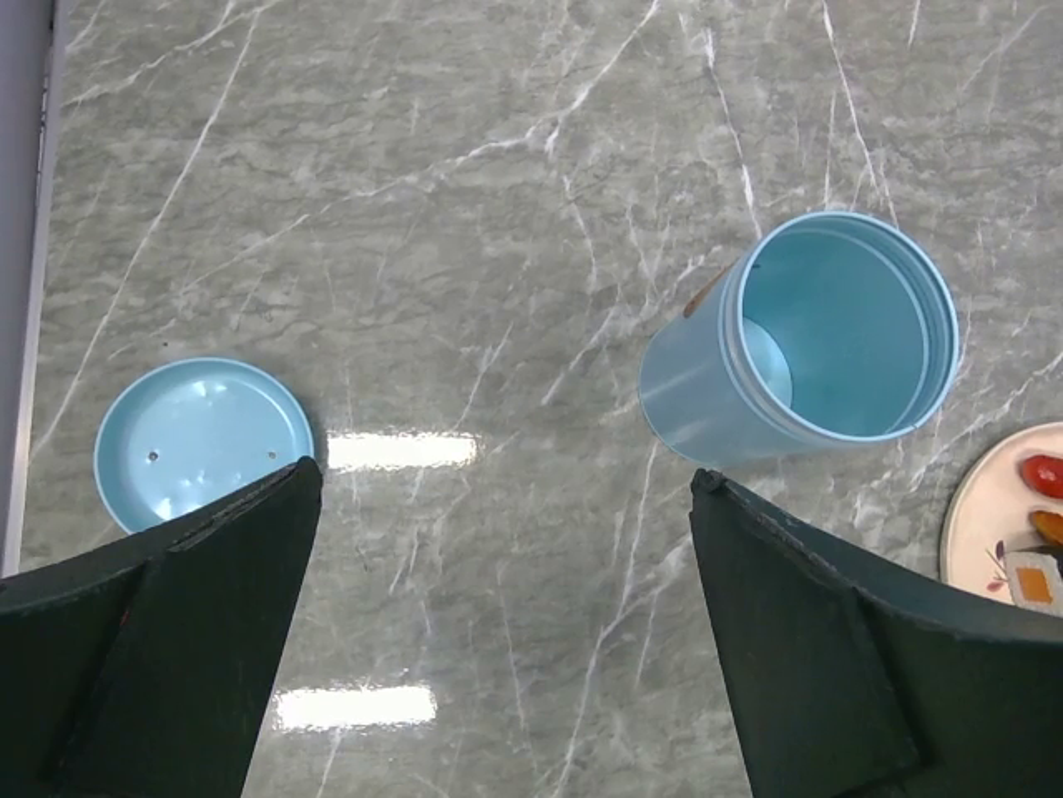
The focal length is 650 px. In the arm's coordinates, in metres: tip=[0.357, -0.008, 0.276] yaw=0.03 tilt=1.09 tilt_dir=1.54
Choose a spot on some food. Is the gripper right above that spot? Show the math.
Food: at (1042, 472)
Going straight down, the gripper lands at: (469, 515)
Offset right in the image ~ 0.375 m
Offset up in the image ~ 0.032 m
Image right, in the arm's axes = (cos(yaw), sin(yaw)) = (cos(0.03), sin(0.03)) = (1.000, 0.030)
Image up, in the arm's axes = (-sin(yaw), cos(yaw)) = (-0.030, 1.000)
Move = offset right * image right + offset up * image up = 0.375 * (1.000, 0.030) + 0.032 * (-0.030, 1.000) = (0.374, 0.043) m
Goal = tip + move = (0.357, -0.008) + (0.374, 0.043) = (0.731, 0.035) m
Distance to move = sqrt(0.374**2 + 0.043**2) = 0.376 m
Lined up (within 0.02 m)? 0.376 >= 0.02, so no
